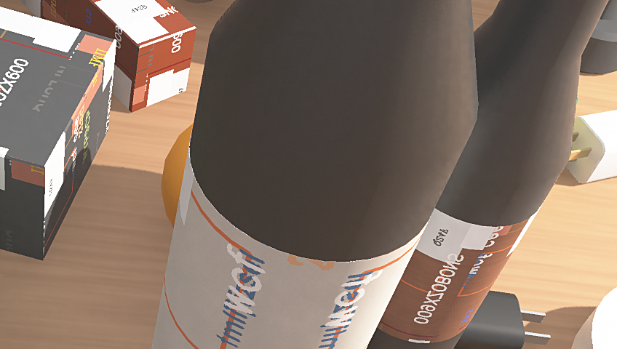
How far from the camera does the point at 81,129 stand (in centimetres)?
40.6

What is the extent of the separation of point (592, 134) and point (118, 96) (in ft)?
0.876

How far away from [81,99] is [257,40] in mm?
195

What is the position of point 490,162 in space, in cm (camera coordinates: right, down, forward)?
(6.1, -0.4, 29.8)

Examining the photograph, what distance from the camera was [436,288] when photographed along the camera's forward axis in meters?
0.343

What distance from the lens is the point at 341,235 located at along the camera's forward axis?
236mm

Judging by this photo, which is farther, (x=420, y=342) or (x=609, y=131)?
(x=609, y=131)

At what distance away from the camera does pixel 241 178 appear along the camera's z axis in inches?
9.15

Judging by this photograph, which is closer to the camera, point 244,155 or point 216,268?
point 244,155

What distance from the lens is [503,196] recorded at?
306 millimetres

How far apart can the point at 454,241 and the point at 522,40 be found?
0.080 metres

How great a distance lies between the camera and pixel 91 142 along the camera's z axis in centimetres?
43.4

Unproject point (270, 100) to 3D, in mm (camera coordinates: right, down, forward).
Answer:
(-9, -18, 216)

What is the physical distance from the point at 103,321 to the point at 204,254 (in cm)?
14.6

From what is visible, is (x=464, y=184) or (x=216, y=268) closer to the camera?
(x=216, y=268)

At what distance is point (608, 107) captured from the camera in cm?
58.7

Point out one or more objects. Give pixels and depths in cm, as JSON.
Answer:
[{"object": "plug", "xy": [594, 147], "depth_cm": 51.0}]

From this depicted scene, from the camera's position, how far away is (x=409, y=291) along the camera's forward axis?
34.8cm
